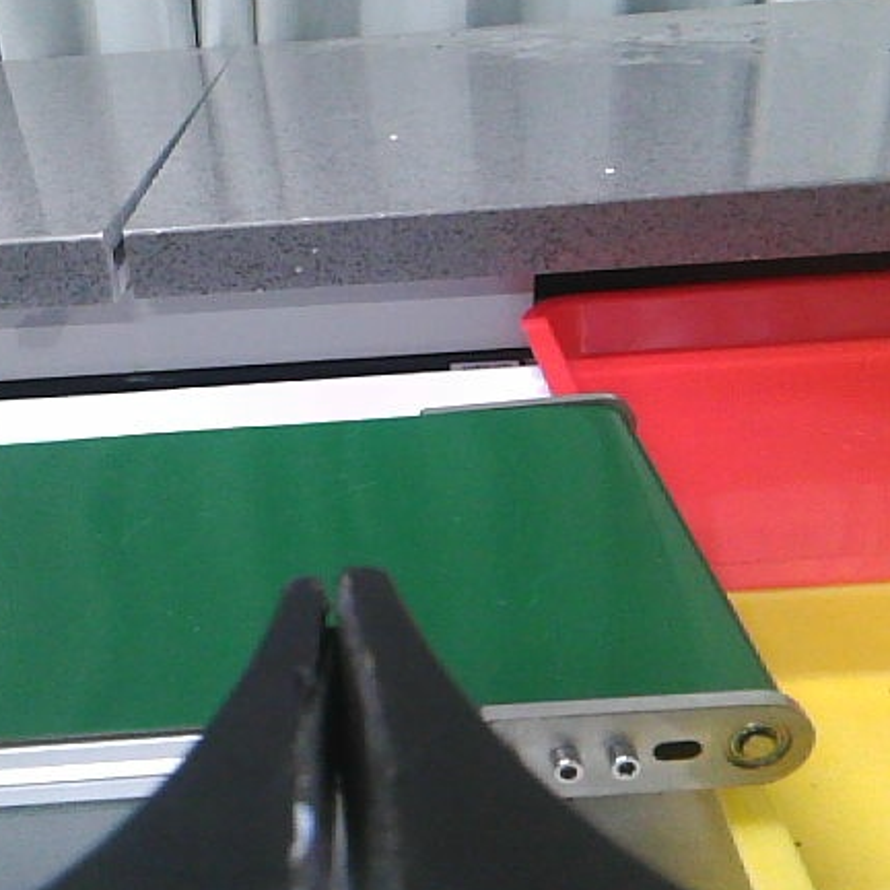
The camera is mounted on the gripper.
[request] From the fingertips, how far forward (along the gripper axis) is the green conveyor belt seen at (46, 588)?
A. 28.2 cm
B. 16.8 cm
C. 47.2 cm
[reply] B.
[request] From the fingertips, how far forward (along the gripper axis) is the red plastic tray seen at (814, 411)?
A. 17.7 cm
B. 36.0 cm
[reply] B.
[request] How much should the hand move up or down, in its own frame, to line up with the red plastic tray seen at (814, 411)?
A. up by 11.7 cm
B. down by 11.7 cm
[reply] B.
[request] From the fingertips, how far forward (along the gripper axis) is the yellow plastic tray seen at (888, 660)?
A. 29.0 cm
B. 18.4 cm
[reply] B.
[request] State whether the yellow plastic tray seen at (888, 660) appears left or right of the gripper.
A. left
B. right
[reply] B.
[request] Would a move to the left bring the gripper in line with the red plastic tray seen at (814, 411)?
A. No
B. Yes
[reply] A.
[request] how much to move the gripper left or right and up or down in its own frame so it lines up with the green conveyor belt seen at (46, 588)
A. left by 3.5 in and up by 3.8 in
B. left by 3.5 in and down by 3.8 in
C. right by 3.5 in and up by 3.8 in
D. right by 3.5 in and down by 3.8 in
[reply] B.
